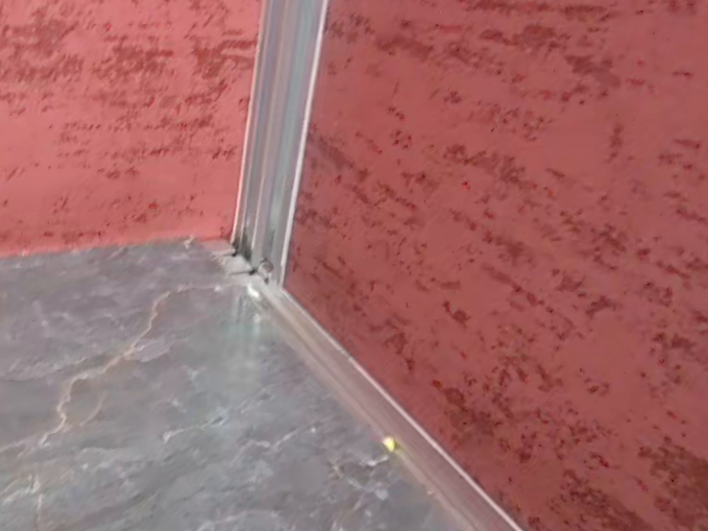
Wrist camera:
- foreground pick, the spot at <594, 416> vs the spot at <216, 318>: the spot at <594, 416>
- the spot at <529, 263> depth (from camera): 15.4 in
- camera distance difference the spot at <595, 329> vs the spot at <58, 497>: 3.6 in
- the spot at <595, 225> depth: 14.3 in
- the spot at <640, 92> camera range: 13.5 in
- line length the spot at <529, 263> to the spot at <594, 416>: 2.9 in
